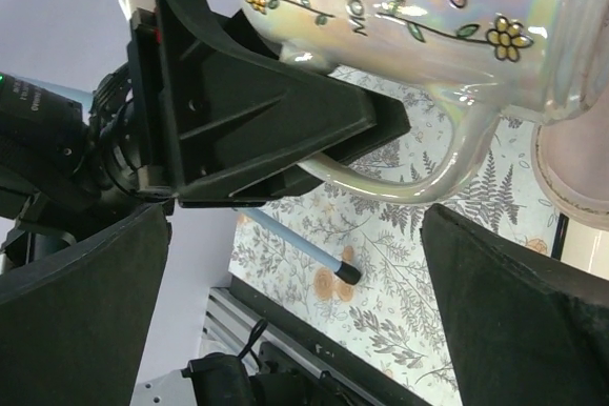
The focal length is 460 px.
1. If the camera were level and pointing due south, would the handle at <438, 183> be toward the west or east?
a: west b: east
a
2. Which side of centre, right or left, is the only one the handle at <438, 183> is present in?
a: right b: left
a
